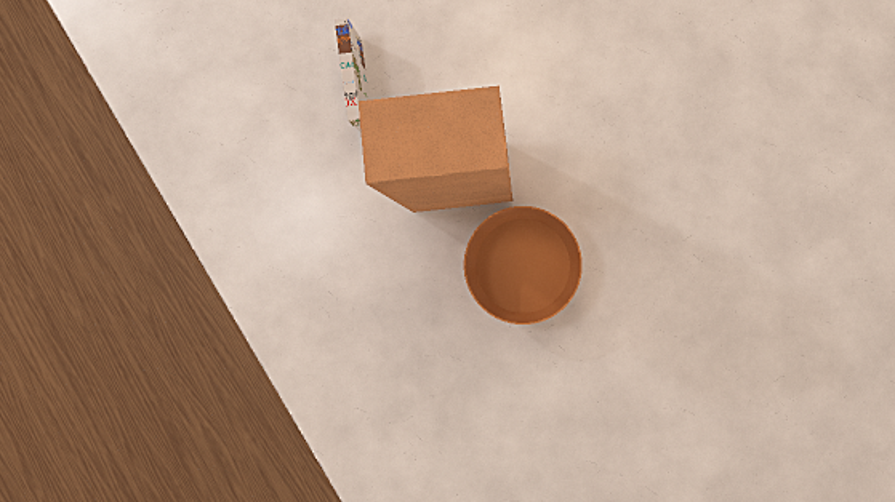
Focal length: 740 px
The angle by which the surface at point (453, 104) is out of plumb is 90 deg.
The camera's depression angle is 84 deg.
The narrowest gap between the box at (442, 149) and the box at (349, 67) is 4.5 cm.
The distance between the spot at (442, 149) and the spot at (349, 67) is 23.9 cm.
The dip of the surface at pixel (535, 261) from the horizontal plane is 0 deg.
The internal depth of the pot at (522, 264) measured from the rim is 4.8 cm.
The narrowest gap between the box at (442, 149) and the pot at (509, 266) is 1.1 cm.
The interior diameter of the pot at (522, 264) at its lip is 11.5 cm.
